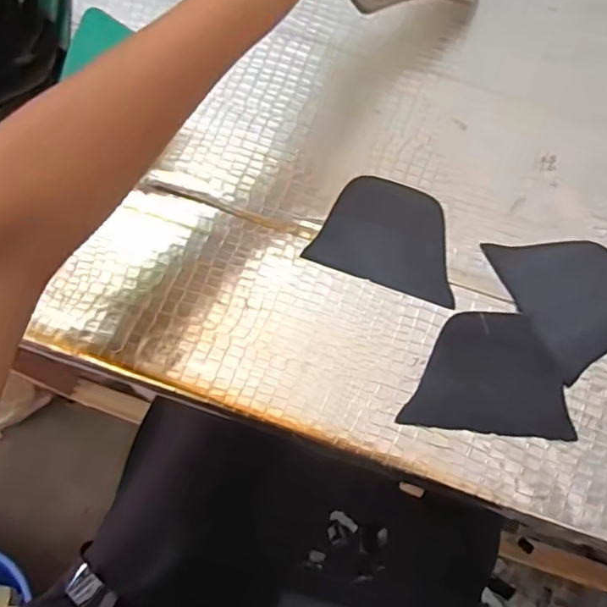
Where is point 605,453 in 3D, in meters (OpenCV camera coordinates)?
(0.204, 0.101, 0.376)

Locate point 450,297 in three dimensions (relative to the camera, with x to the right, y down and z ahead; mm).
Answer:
(110, -4, 421)

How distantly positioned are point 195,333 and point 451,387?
0.190 m

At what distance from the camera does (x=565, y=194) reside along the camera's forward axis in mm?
447

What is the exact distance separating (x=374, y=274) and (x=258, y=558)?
286 millimetres

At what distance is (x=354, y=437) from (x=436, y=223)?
17.8cm

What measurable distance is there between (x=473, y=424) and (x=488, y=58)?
31.5 cm

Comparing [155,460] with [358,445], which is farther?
[155,460]

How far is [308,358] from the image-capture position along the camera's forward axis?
0.409 metres

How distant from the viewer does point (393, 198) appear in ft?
1.478

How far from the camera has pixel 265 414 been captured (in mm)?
396

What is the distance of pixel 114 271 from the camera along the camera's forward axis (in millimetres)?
435

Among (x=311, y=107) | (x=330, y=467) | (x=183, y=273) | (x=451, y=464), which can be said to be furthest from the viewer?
(x=330, y=467)

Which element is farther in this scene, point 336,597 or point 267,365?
point 336,597

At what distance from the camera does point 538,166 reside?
17.94 inches

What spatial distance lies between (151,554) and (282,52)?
465 millimetres

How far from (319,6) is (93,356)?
0.367 metres

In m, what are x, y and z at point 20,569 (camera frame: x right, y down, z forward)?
(-0.496, 0.466, 0.976)

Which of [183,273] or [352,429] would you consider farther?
[183,273]

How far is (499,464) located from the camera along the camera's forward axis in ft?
1.237

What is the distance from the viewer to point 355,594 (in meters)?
0.502

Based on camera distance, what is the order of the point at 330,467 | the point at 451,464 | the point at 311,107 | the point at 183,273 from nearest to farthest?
the point at 451,464
the point at 183,273
the point at 311,107
the point at 330,467

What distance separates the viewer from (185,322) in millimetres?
419
